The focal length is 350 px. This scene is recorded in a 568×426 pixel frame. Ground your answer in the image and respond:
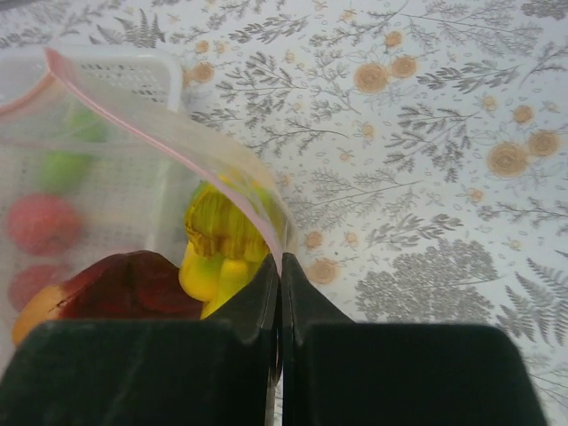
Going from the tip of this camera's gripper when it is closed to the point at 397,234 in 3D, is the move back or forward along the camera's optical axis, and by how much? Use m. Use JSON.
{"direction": "forward", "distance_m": 0.249}

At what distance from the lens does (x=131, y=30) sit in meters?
0.503

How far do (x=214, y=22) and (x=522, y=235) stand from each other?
46.8cm

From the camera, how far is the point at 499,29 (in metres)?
0.401

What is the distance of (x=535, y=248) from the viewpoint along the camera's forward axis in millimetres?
369

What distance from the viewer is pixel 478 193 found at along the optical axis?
0.386m

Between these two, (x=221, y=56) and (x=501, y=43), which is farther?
(x=221, y=56)

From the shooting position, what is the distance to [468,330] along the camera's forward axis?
0.034 metres

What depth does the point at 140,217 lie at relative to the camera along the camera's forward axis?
45.6 centimetres

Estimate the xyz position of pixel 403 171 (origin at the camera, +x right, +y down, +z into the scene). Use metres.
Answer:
(0.138, -0.053, 0.405)

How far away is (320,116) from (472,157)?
18.2 cm

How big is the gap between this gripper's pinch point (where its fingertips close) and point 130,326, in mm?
116

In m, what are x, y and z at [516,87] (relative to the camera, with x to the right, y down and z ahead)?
(0.263, -0.147, 0.390)

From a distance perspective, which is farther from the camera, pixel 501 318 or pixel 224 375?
pixel 501 318

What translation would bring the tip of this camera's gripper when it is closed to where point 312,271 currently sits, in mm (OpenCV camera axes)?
(35, 45, 264)

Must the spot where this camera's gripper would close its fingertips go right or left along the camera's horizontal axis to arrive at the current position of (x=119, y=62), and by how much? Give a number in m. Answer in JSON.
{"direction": "left", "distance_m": 0.181}

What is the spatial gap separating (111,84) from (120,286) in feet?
0.937

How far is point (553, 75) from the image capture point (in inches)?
15.11

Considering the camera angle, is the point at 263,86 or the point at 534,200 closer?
the point at 534,200

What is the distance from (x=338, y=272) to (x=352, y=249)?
0.032m

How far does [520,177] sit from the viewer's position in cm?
37.9

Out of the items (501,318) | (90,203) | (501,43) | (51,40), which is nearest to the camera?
(501,318)

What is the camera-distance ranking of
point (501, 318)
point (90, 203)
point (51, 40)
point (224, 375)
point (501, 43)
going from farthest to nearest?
1. point (51, 40)
2. point (90, 203)
3. point (501, 43)
4. point (501, 318)
5. point (224, 375)

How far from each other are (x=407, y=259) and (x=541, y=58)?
0.894ft

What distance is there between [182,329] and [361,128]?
41.7 cm

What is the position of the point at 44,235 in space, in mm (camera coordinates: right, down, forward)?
(-304, 24, 438)

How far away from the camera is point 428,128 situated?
40.5cm
